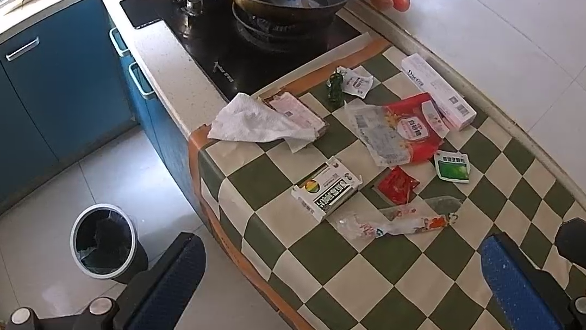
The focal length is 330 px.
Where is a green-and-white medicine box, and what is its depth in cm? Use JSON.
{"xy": [326, 188], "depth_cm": 51.4}
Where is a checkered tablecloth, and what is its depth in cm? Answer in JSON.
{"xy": [383, 273], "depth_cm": 47.3}
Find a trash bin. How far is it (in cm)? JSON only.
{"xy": [103, 249], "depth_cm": 88.2}
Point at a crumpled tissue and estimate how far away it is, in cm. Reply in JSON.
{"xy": [257, 122], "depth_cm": 55.2}
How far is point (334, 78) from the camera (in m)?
0.67
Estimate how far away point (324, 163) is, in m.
0.54
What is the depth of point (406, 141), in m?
0.64
